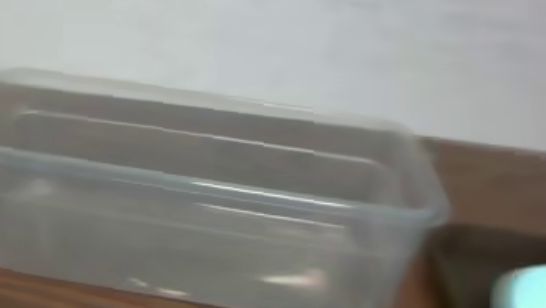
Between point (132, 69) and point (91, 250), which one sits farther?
point (132, 69)

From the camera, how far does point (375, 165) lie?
1.310ft

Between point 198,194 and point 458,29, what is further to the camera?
point 458,29

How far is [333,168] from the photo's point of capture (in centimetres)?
40.7

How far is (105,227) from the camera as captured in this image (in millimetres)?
297

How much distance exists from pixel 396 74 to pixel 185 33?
0.790 feet

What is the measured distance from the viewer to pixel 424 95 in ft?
2.009

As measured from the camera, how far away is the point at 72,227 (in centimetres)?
29.9

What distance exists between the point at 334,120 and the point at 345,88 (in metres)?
0.218

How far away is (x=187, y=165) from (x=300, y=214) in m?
0.155

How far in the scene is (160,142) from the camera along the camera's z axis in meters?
0.403

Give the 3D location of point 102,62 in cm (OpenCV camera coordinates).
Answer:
(-20.0, -10.8, 59.0)

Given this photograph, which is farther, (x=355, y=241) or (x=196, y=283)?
(x=196, y=283)

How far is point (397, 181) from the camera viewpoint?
1.220 ft

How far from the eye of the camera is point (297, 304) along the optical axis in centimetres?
32.3

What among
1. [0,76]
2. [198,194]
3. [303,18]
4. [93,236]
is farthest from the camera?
[303,18]

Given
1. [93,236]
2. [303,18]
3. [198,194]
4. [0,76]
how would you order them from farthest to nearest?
[303,18] > [0,76] > [93,236] > [198,194]

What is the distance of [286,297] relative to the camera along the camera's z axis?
0.321 metres

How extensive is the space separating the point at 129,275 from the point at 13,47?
39.5 cm

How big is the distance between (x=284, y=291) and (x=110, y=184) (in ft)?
0.416

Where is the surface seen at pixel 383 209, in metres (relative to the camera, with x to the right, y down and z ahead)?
(0.059, 0.031, 0.282)

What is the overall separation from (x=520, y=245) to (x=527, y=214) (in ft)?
0.257

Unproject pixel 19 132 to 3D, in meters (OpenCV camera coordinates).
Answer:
(-0.203, -0.017, 0.390)
